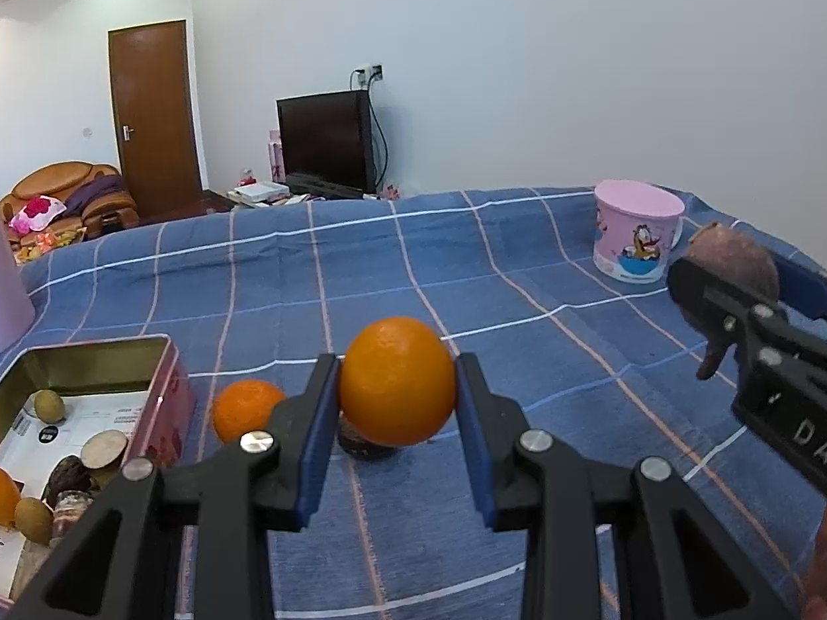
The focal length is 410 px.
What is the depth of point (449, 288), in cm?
37.3
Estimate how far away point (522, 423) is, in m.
0.086
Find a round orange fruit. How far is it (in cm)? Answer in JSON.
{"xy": [399, 372], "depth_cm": 10.4}
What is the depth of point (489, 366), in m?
0.265
